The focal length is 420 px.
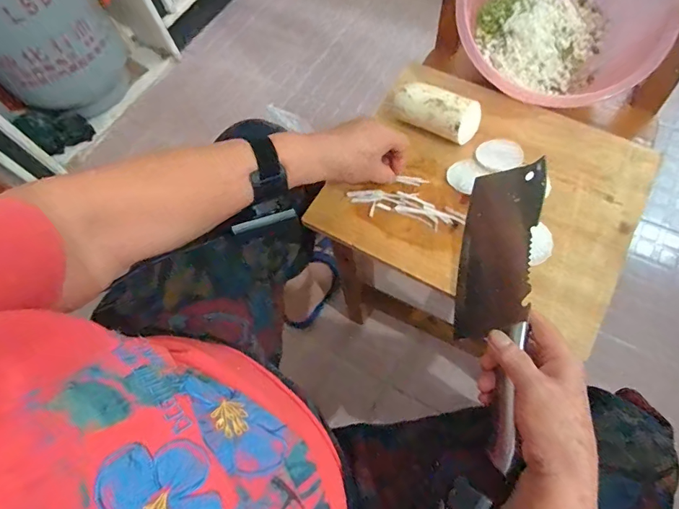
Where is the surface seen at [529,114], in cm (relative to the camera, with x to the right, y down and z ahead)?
(26.1, -19.2, 55.5)

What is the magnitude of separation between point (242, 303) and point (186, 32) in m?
1.17

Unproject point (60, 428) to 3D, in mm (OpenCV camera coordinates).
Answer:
(-140, 88, 220)

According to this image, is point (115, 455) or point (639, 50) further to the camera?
point (639, 50)

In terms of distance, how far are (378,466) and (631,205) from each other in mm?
410

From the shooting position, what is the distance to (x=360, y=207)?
1.679 ft

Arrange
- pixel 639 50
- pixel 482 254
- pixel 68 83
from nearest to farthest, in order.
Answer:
1. pixel 482 254
2. pixel 639 50
3. pixel 68 83

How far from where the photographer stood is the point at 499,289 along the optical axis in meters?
0.40

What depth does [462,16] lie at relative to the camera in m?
0.52

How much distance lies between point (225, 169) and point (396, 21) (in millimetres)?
1128

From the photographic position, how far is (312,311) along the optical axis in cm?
89.5

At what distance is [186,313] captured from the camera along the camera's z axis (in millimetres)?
473

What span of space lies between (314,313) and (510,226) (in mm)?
585

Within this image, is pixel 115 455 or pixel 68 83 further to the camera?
pixel 68 83

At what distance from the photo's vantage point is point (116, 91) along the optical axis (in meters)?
1.21

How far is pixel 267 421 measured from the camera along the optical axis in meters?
0.33

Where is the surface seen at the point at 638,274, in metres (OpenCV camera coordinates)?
(0.667, 0.045, 0.887)

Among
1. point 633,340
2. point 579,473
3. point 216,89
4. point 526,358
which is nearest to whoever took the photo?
point 579,473

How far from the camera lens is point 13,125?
117.3cm

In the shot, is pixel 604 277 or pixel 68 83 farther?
pixel 68 83

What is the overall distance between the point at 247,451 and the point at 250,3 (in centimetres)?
151.3

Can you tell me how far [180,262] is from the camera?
1.555 feet

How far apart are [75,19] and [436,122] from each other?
1.01 meters
